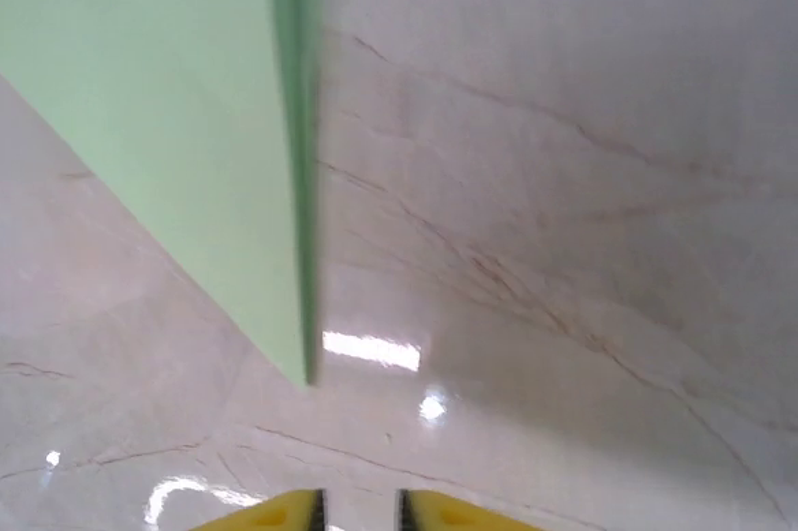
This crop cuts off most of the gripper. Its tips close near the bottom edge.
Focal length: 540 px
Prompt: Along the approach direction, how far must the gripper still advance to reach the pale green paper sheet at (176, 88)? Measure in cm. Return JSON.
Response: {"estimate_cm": 6}

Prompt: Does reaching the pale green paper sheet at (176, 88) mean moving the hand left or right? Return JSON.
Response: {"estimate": "left"}

